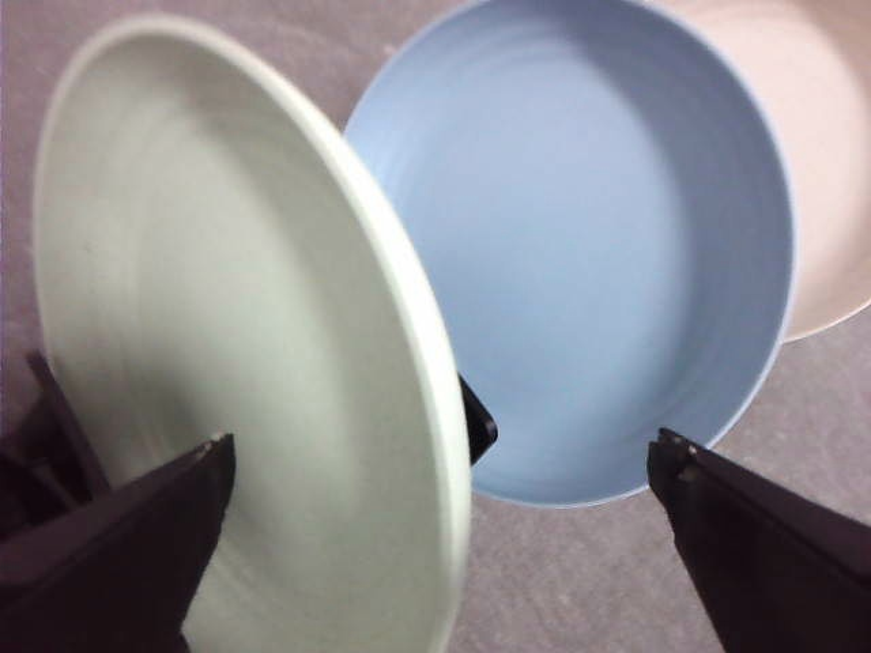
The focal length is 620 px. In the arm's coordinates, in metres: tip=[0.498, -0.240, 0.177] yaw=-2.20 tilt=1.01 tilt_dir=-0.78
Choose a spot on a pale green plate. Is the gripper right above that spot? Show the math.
Pale green plate: pixel (206, 327)
Spot straight below the gripper: (445, 452)
Gap right in the picture: about -0.066 m
Gap up in the picture: about 0.061 m
Picture right, in the arm's axes = (cos(yaw), sin(yaw)) = (cos(-2.20), sin(-2.20)) = (-0.589, -0.808)
Picture up, in the arm's axes = (-sin(yaw), cos(yaw)) = (0.808, -0.589)
Move = gap right * picture right + gap up * picture up = -0.066 * (-0.589, -0.808) + 0.061 * (0.808, -0.589) = (0.088, 0.017) m
Target = tip + move = (0.498, -0.240) + (0.088, 0.017) = (0.586, -0.223) m
Length of the move = sqrt(0.088^2 + 0.017^2) = 0.090 m
Lined up (within 0.02 m)? 0.090 >= 0.02, so no
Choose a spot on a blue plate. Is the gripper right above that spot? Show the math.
Blue plate: pixel (613, 245)
Spot straight below the gripper: (445, 452)
Gap right in the picture: about 0.076 m
Gap up in the picture: about 0.111 m
Picture right, in the arm's axes = (cos(yaw), sin(yaw)) = (cos(-2.20), sin(-2.20)) = (-0.589, -0.808)
Picture up, in the arm's axes = (-sin(yaw), cos(yaw)) = (0.808, -0.589)
Move = gap right * picture right + gap up * picture up = 0.076 * (-0.589, -0.808) + 0.111 * (0.808, -0.589) = (0.045, -0.127) m
Target = tip + move = (0.498, -0.240) + (0.045, -0.127) = (0.543, -0.367) m
Length of the move = sqrt(0.045^2 + (-0.127)^2) = 0.135 m
Lined up (within 0.02 m)? 0.135 >= 0.02, so no
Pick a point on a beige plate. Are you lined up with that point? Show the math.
Beige plate: pixel (817, 136)
Spot straight below the gripper: (445, 452)
Gap right in the picture: about 0.206 m
Gap up in the picture: about 0.214 m
Picture right, in the arm's axes = (cos(yaw), sin(yaw)) = (cos(-2.20), sin(-2.20)) = (-0.589, -0.808)
Picture up, in the arm's axes = (-sin(yaw), cos(yaw)) = (0.808, -0.589)
Move = gap right * picture right + gap up * picture up = 0.206 * (-0.589, -0.808) + 0.214 * (0.808, -0.589) = (0.052, -0.292) m
Target = tip + move = (0.498, -0.240) + (0.052, -0.292) = (0.550, -0.532) m
Length of the move = sqrt(0.052^2 + (-0.292)^2) = 0.297 m
Lined up (within 0.02 m)? 0.297 >= 0.02, so no
